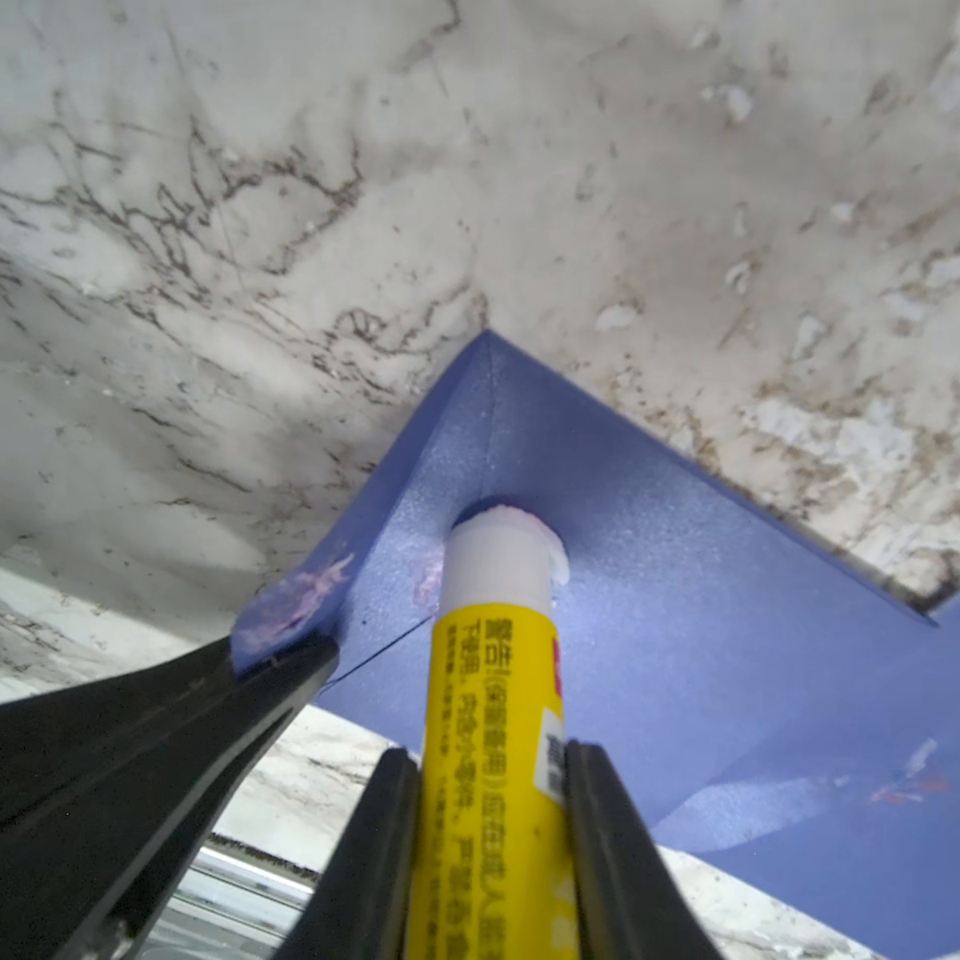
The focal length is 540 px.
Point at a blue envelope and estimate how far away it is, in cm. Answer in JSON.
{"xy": [914, 771], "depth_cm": 13.8}
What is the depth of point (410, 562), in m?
0.13
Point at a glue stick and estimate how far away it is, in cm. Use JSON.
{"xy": [493, 878], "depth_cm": 6.1}
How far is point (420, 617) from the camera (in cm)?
13.5
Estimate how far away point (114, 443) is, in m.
0.13
